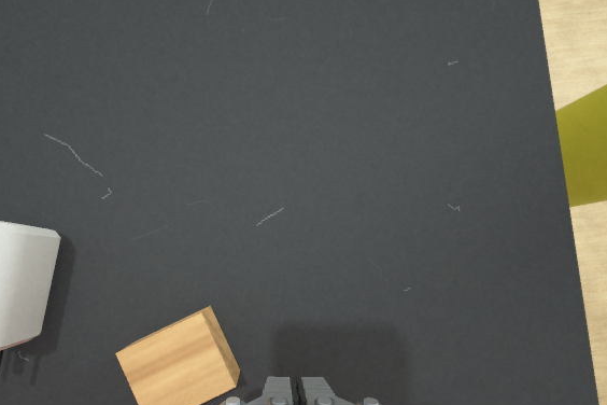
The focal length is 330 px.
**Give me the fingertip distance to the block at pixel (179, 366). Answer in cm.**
4.8 cm.

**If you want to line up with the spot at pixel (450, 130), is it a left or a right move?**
Right.

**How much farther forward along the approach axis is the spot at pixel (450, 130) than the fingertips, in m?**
0.019 m.

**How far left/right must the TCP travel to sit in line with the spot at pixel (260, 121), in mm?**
Left: 15 mm.

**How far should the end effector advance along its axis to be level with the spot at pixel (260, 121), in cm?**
1.9 cm.

